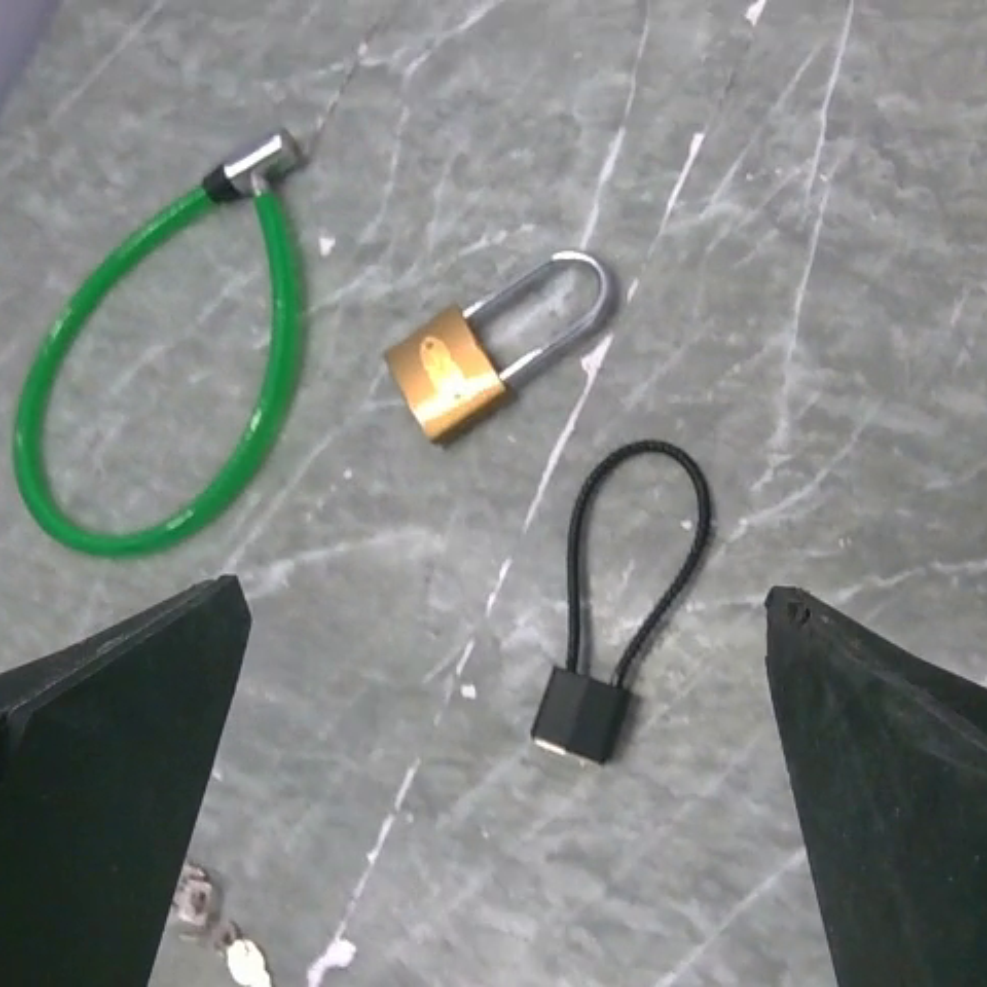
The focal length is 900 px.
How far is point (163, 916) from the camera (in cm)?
11.6
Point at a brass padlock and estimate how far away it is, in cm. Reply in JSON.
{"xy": [453, 381], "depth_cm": 42.6}
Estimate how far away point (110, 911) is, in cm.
10.3
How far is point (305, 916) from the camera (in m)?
0.401
